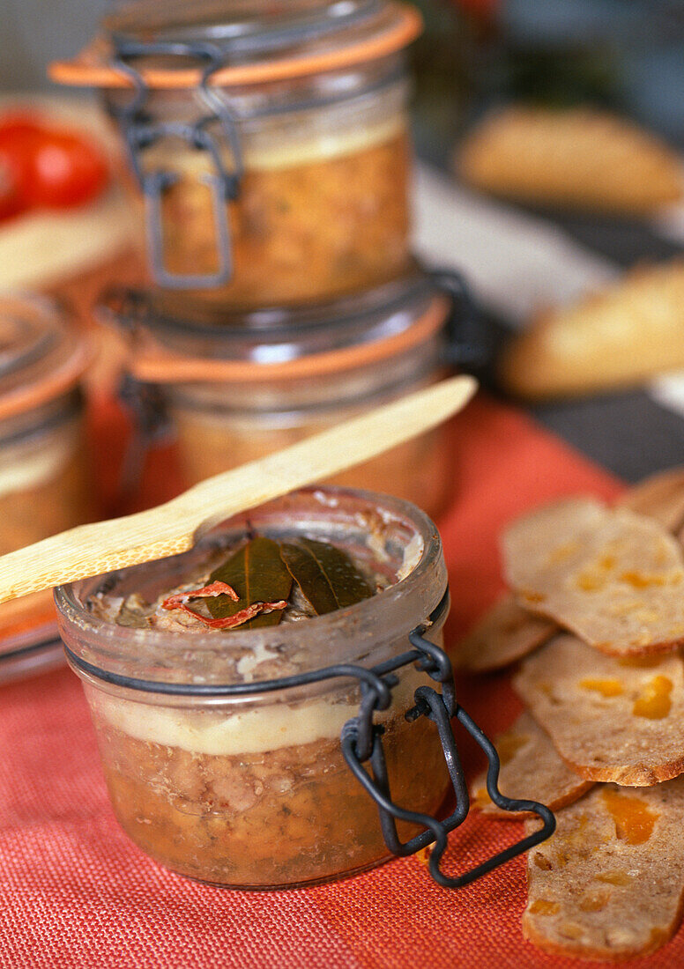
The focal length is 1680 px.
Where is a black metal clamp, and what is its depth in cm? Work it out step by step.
Position in the image: (371, 744)
Edges: (64, 647), (553, 822)
Apparent size = √((553 - 64)² + (822 - 647)²) = 519 px
Actual size ≈ 11.5 cm
Distance = focal length × actual size / apparent size = 1680 × 11.5 / 519 = 37.2 cm
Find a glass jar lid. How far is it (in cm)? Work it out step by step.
Position in the image: (275, 332)
Edges: (132, 344), (446, 318)
Apparent size = √((446 - 132)² + (344 - 318)²) = 315 px
Actual size ≈ 9.7 cm
Distance = focal length × actual size / apparent size = 1680 × 9.7 / 315 = 51.7 cm
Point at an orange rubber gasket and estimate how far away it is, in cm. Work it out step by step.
Position in the image: (302, 367)
Edges: (134, 376), (442, 323)
Apparent size = √((442 - 134)² + (376 - 323)²) = 313 px
Actual size ≈ 9.6 cm
Distance = focal length × actual size / apparent size = 1680 × 9.6 / 313 = 51.5 cm
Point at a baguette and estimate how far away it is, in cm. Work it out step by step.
Position in the image: (571, 161)
Edges: (463, 147), (680, 174)
Apparent size = √((680 - 463)² + (174 - 147)²) = 219 px
Actual size ≈ 10.3 cm
Distance = focal length × actual size / apparent size = 1680 × 10.3 / 219 = 79.0 cm
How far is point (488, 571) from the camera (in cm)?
51.9
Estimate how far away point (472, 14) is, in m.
0.84
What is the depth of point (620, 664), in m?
0.43
